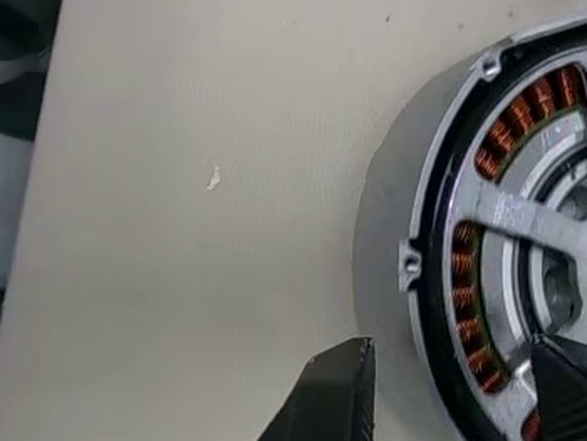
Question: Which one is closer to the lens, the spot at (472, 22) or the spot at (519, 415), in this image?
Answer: The spot at (519, 415)

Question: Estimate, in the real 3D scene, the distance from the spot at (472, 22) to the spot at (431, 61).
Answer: 1.3 cm

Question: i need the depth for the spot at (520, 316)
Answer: 11.8 cm

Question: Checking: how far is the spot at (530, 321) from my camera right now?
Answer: 11.8 cm

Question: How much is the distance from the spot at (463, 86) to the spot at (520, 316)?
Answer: 4.3 cm

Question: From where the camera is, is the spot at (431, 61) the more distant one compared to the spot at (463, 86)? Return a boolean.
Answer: True

